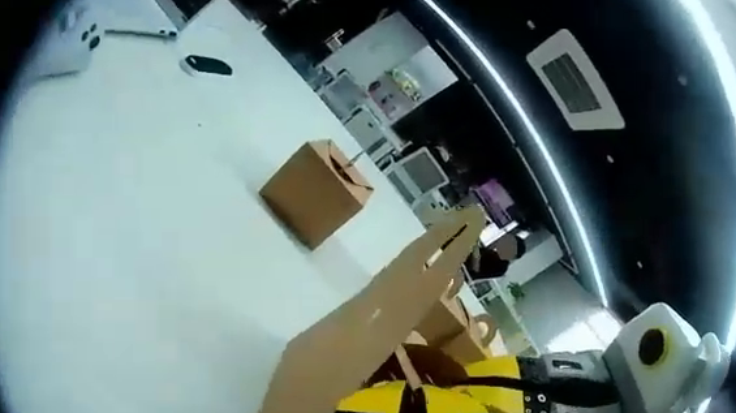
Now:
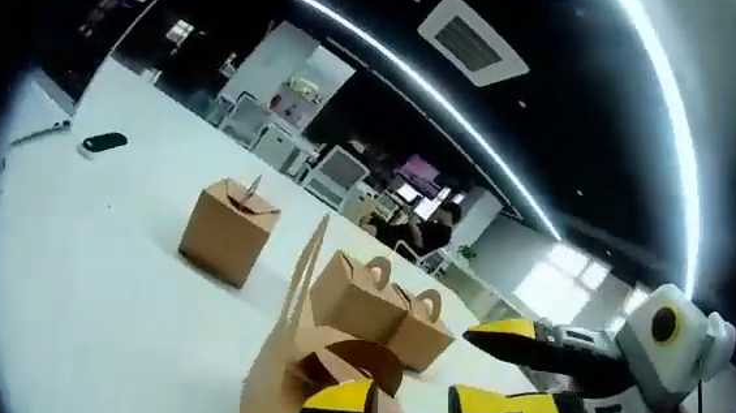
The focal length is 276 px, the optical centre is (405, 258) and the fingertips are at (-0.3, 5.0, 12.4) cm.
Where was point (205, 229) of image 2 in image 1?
[296, 182]
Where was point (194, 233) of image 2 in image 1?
[283, 182]
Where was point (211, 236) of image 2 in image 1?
[301, 190]
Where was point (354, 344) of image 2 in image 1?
[423, 349]
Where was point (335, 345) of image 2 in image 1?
[410, 346]
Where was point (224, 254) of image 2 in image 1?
[308, 212]
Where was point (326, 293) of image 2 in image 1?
[394, 285]
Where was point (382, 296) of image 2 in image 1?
[449, 307]
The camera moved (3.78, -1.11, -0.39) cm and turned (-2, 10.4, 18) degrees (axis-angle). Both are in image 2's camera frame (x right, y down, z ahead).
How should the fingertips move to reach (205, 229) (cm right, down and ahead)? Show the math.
In image 1: (296, 182)
Lens distortion: too large to triangulate
Depth ≈ 24.1 cm
Right of the camera ≈ -21.8 cm
Down from the camera ≈ -3.1 cm
Offset = (right, down, depth) − fingertips = (-21.8, -3.1, 24.1) − (-0.3, 5.0, 12.4) = (-21.5, -8.1, 11.7) cm
Is that point where the fingertips would close? no
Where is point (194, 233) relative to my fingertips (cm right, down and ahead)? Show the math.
In image 1: (283, 182)
Lens distortion: too large to triangulate
Depth ≈ 23.8 cm
Right of the camera ≈ -23.3 cm
Down from the camera ≈ -2.7 cm
Offset = (right, down, depth) − fingertips = (-23.3, -2.7, 23.8) − (-0.3, 5.0, 12.4) = (-23.0, -7.7, 11.4) cm
Is that point where the fingertips would close? no
